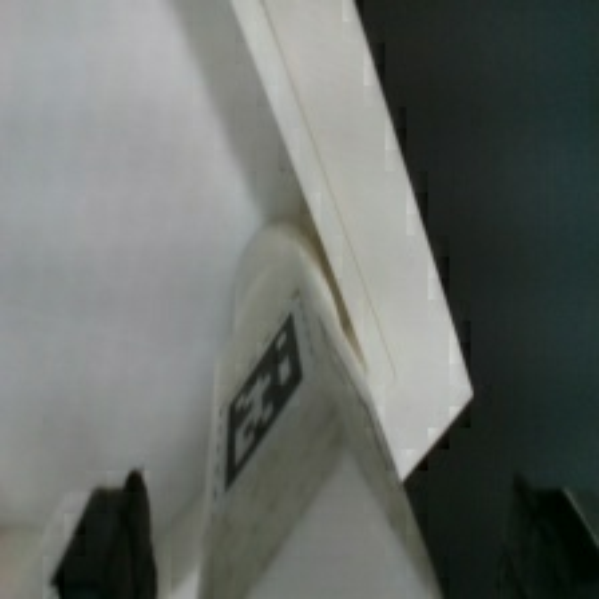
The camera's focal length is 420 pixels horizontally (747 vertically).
Q: Depth estimate for the tagged leg at (x=290, y=402), please. In cm, please. Number only.
A: 8.0
Q: In terms of depth, which comes first from the camera: the spot at (x=33, y=498) or the square slab at (x=348, y=188)?
A: square slab at (x=348, y=188)
Q: Distance of the spot at (x=421, y=81) from the lens (cm)? Number only.
A: 15.0
